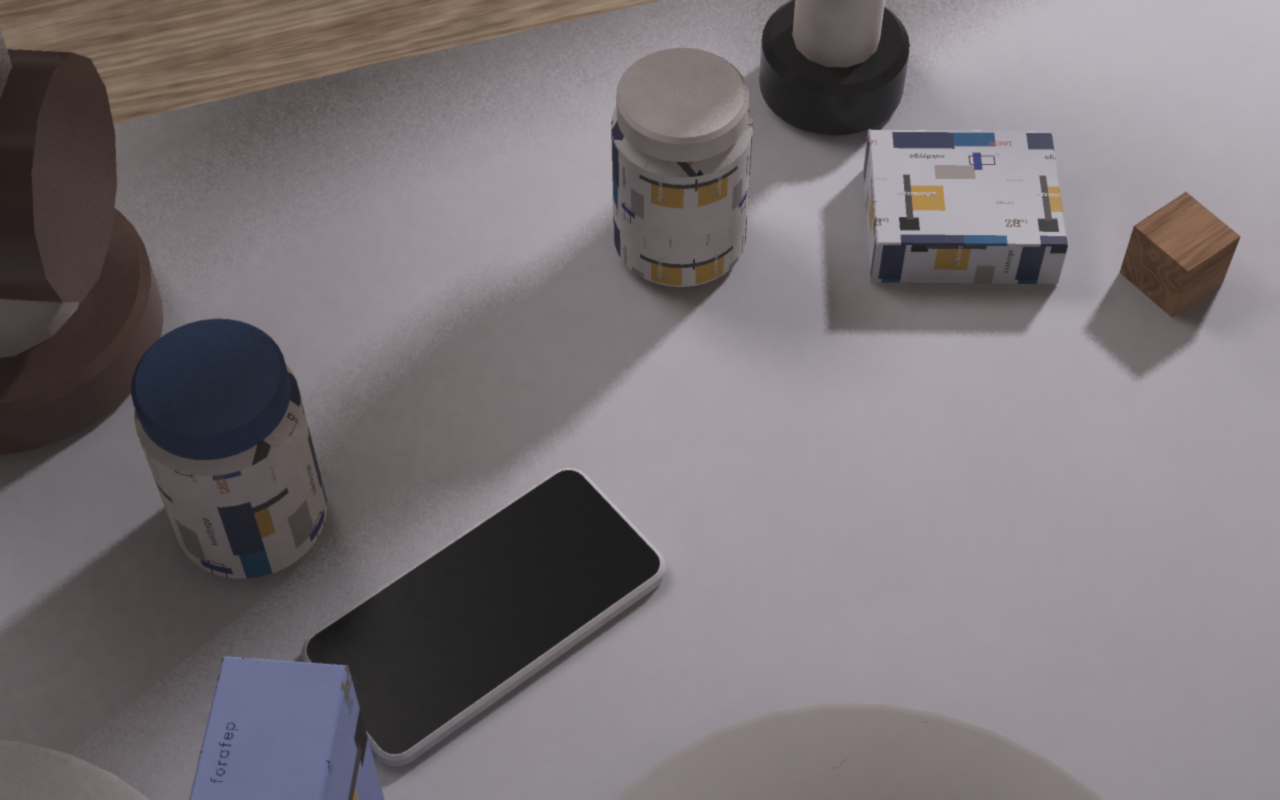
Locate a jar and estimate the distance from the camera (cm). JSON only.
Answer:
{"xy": [681, 166], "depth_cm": 82.8}

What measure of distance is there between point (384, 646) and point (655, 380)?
0.176m

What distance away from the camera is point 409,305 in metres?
0.892

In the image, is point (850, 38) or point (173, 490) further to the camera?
point (850, 38)

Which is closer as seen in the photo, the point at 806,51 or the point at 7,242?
the point at 7,242

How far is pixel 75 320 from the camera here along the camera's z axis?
0.843 metres

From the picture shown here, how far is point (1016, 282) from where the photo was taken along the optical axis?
0.896 metres

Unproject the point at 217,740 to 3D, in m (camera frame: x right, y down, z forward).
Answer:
(-0.128, 0.103, 0.589)

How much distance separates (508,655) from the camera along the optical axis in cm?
77.9

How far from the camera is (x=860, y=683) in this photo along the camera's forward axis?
0.780 m

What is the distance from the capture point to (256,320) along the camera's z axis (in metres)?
0.887

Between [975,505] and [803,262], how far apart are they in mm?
149

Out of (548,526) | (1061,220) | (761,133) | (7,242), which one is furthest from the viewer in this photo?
(761,133)

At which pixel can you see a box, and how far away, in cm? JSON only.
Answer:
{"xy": [963, 207], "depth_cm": 88.7}

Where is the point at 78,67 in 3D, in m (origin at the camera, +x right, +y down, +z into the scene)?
(-0.226, -0.134, 0.783)

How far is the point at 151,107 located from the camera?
6.555ft

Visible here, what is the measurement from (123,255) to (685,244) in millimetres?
249

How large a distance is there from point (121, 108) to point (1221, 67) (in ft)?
4.323

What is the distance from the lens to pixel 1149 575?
0.808 metres
